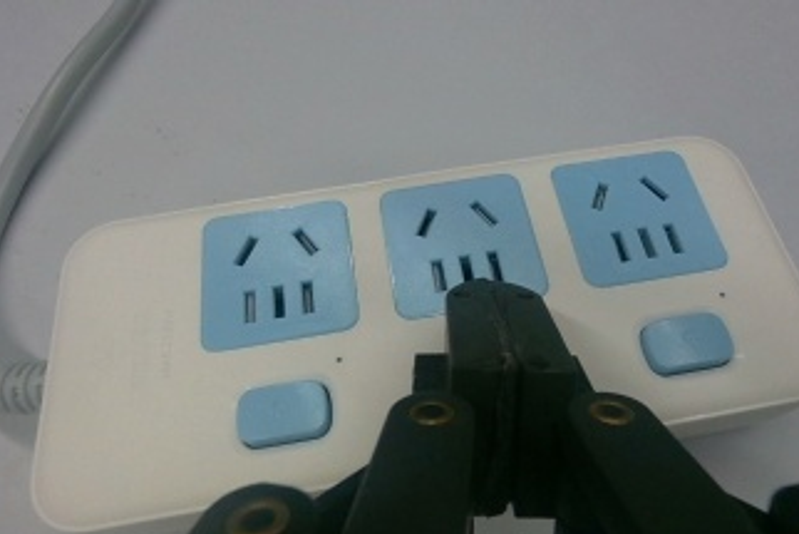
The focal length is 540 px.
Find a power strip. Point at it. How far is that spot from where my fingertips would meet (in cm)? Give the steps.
Where the fingertips would meet: pixel (483, 329), depth ≈ 11.2 cm
Power strip: pixel (413, 324), depth ≈ 11.5 cm
Forward = object depth - fingertip depth = 11.5 - 11.2 = 0.3 cm
Right of the fingertips ≈ -1.5 cm
Down from the fingertips ≈ -0.1 cm
Total distance = √(forward² + right² + down²) = √(0.3² + (-1.5)² + (-0.1)²) = 1.5 cm
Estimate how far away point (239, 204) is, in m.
0.131
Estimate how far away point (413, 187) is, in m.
0.131
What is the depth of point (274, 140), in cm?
17.8
